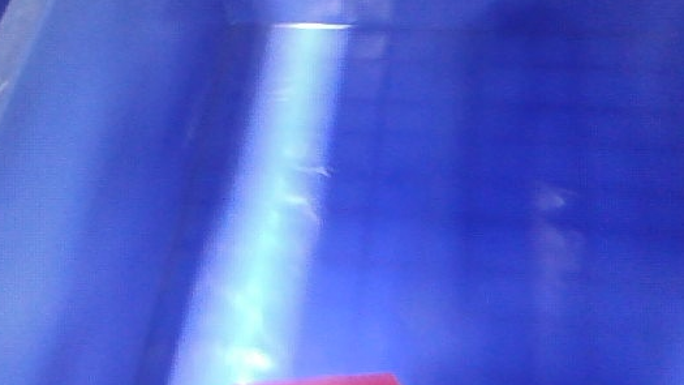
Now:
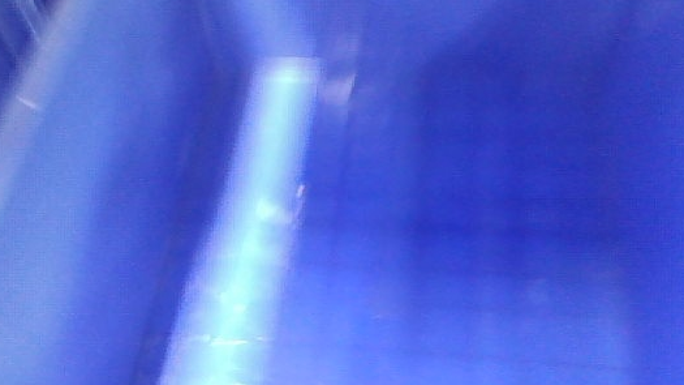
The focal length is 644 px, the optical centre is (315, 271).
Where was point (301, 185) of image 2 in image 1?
[326, 165]
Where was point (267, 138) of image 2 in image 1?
[287, 103]
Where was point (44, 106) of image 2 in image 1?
out of view
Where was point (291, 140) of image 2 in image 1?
[315, 105]
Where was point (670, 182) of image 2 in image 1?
out of view
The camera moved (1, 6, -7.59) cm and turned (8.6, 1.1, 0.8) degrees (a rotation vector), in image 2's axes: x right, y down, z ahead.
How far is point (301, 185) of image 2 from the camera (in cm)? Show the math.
In image 1: (326, 165)
Lens distortion: small
Without the rotation = (326, 165) rotated by (-8.6, -1.1, -0.8) degrees = (313, 263)
Disparity in y = 263 − 185 = 78 px
Pixels from centre = 263 − 271 = -8 px
Depth = (focal length × move down − pixels from centre × move ahead) / disparity = (644 × 6 − (-8) × (-7.59)) / 78 = (3864 − 60.72) / 78 = 3803.28 / 78 = 48.8 cm
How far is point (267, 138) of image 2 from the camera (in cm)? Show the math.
In image 1: (287, 103)
Lens distortion: small
Without the rotation = (287, 103) rotated by (-8.6, -1.1, -0.8) degrees = (274, 203)
Disparity in y = 203 − 138 = 65 px
Pixels from centre = 203 − 271 = -68 px
Depth = (focal length × move down − pixels from centre × move ahead) / disparity = (644 × 6 − (-68) × (-7.59)) / 65 = (3864 − 516.12) / 65 = 3347.88 / 65 = 51.5 cm
